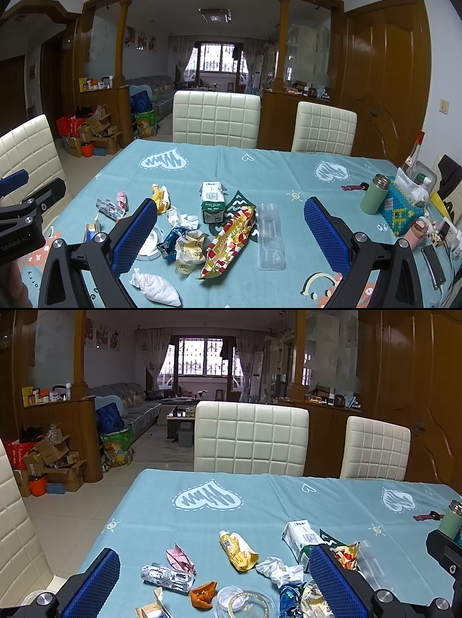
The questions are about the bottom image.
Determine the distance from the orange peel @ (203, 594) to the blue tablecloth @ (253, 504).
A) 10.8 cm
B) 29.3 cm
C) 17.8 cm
B

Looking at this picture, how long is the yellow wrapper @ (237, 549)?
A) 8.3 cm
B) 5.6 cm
A

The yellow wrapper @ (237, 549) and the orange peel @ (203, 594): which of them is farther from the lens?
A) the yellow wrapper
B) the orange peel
A

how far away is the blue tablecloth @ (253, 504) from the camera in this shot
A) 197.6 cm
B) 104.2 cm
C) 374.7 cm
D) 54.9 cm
D

